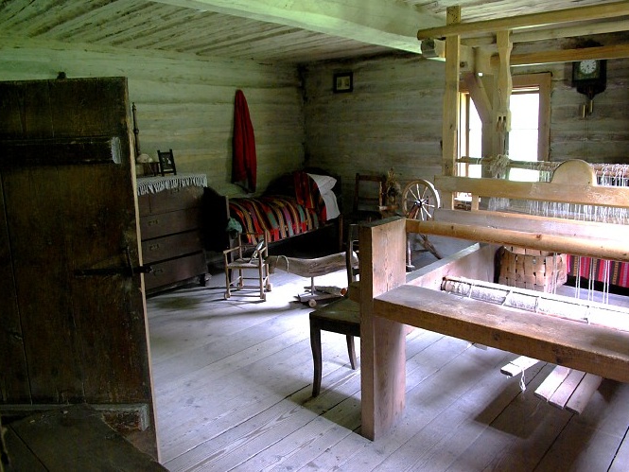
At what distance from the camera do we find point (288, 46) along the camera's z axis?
5124mm

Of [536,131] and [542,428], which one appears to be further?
[536,131]

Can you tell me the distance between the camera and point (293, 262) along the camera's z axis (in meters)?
4.09

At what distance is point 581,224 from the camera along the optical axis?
2259 millimetres

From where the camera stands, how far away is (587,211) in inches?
105

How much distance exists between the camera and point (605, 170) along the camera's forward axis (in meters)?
2.69

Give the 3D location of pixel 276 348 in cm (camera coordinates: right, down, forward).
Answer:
(-24, 73, 350)

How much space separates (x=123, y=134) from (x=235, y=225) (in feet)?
9.71

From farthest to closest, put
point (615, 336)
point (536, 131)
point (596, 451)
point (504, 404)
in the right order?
point (536, 131), point (504, 404), point (596, 451), point (615, 336)

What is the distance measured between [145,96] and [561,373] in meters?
4.21

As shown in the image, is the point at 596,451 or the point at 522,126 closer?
the point at 596,451

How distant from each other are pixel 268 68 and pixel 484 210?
13.0 feet

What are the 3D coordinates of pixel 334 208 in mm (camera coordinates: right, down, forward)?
(217, -298, 5899)

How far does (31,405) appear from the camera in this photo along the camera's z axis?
203 centimetres

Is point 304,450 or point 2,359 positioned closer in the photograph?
point 2,359

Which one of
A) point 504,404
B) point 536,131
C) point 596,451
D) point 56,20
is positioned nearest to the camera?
point 596,451

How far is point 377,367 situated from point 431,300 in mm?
393

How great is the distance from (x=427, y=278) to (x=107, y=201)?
1.57 meters

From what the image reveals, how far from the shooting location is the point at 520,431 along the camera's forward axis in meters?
2.46

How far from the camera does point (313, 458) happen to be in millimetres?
2335

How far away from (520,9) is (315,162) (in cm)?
337

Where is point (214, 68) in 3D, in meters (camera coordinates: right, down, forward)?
(-1.04, -1.74, 5.66)

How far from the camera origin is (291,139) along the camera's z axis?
21.7 feet
